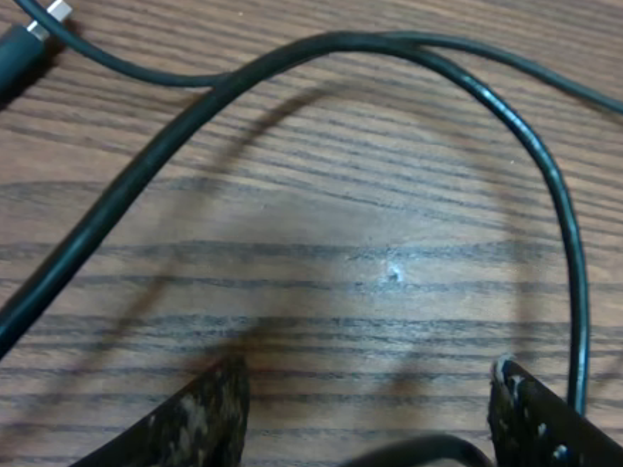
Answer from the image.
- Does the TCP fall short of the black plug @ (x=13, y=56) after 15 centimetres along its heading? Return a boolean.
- False
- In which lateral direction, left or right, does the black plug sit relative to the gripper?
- Left
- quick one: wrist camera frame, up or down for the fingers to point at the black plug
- Up
